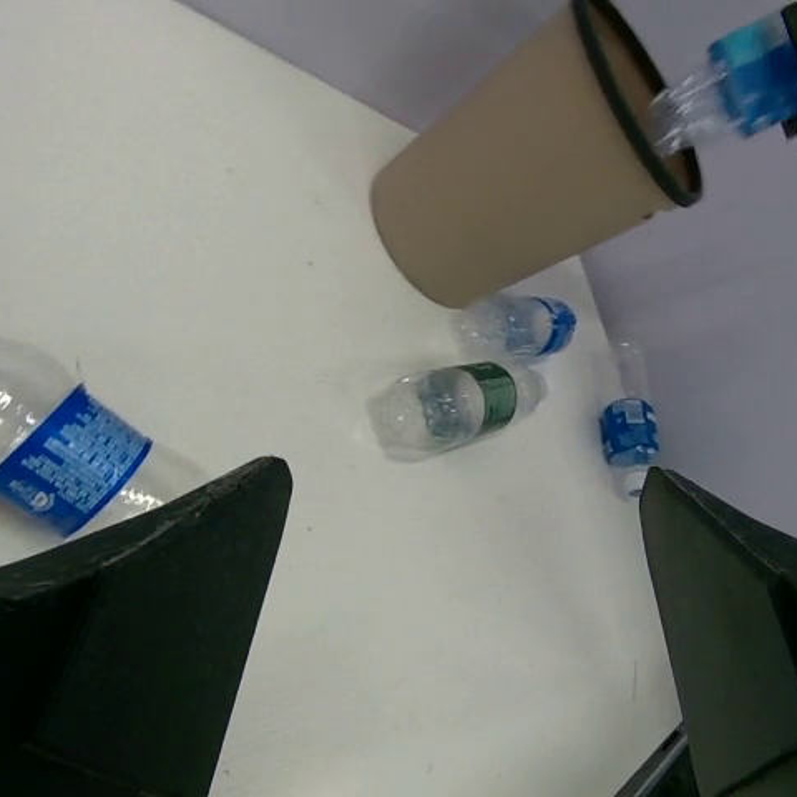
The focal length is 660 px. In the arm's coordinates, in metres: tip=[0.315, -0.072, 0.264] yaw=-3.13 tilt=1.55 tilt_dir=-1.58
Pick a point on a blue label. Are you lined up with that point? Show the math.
Blue label: pixel (83, 452)
Spot straight below the gripper: (31, 668)
Error right in the image ≈ -0.031 m (measured parallel to the ground, though from here the point appears right of the landing spot)
Error up in the image ≈ 0.069 m
Image right, in the arm's axes = (cos(yaw), sin(yaw)) = (cos(-3.13), sin(-3.13)) = (-1.000, -0.012)
Image up, in the arm's axes = (-sin(yaw), cos(yaw)) = (0.012, -1.000)
Move = error right * image right + error up * image up = -0.031 * (-1.000, -0.012) + 0.069 * (0.012, -1.000) = (0.032, -0.069) m
Target = tip + move = (0.315, -0.072) + (0.032, -0.069) = (0.347, -0.141) m
Distance to move = sqrt(0.032^2 + (-0.069)^2) = 0.076 m
Lined up (within 0.02 m)? 0.076 >= 0.02, so no
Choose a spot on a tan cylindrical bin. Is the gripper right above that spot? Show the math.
Tan cylindrical bin: pixel (542, 166)
Spot straight below the gripper: (31, 668)
Error right in the image ≈ 0.149 m
Error up in the image ≈ 0.375 m
Image right, in the arm's axes = (cos(yaw), sin(yaw)) = (cos(-3.13), sin(-3.13)) = (-1.000, -0.012)
Image up, in the arm's axes = (-sin(yaw), cos(yaw)) = (0.012, -1.000)
Move = error right * image right + error up * image up = 0.149 * (-1.000, -0.012) + 0.375 * (0.012, -1.000) = (-0.144, -0.377) m
Target = tip + move = (0.315, -0.072) + (-0.144, -0.377) = (0.171, -0.449) m
Distance to move = sqrt((-0.144)^2 + (-0.377)^2) = 0.404 m
Lined up (within 0.02 m)? 0.404 >= 0.02, so no
